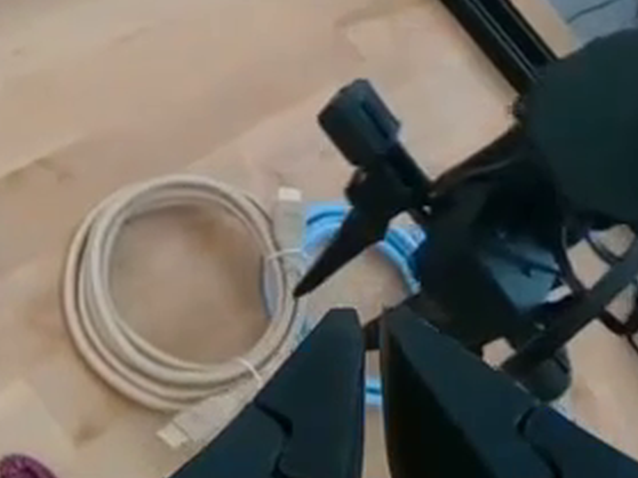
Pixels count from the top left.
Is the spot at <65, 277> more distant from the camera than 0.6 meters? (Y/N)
N

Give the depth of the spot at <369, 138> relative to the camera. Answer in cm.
It's 33.5 centimeters away.

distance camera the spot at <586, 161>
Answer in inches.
The camera is 10.0 inches from the spot at <586, 161>.

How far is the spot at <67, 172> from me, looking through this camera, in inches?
16.4 inches from the camera.

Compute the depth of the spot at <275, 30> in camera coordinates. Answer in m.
0.571 meters from the camera.

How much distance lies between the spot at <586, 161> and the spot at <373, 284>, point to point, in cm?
Close to 26.6 centimeters.

